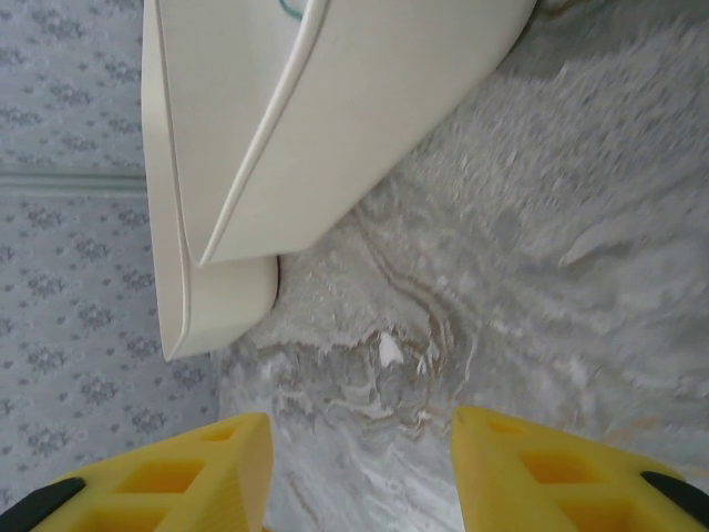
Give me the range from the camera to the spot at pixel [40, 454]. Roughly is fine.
60 centimeters
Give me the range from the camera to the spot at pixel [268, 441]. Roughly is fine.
9 centimeters
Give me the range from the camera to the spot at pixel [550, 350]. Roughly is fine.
14 centimeters
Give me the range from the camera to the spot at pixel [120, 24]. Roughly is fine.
49 centimeters
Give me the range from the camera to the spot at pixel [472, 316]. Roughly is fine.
17 centimeters
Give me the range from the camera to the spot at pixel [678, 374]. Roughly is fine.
10 centimeters
